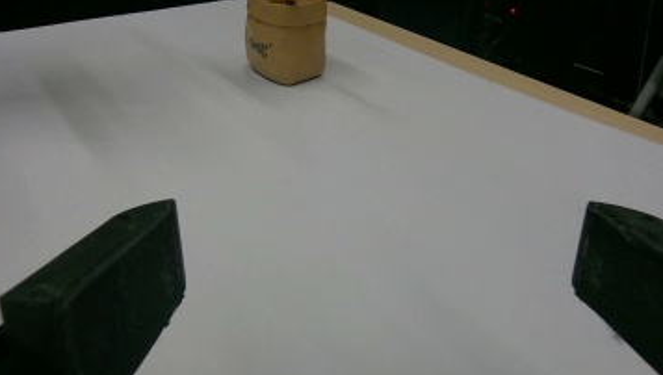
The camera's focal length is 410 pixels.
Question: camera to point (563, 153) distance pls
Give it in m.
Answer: The camera is 0.322 metres from point (563, 153).

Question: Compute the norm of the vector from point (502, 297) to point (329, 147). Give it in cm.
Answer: Around 16.5 centimetres.

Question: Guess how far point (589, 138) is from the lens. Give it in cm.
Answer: 34.0 centimetres or so.

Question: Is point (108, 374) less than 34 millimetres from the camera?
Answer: no

